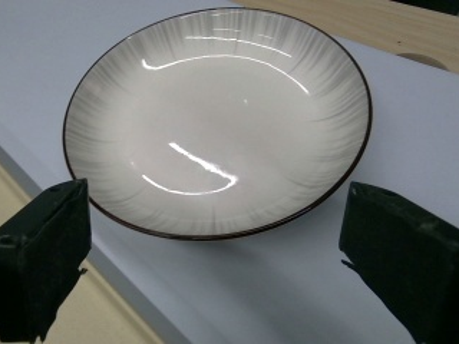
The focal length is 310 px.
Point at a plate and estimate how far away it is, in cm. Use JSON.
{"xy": [217, 118], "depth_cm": 21.5}
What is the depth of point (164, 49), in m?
0.24
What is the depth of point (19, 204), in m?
0.20
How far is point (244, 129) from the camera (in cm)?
20.6
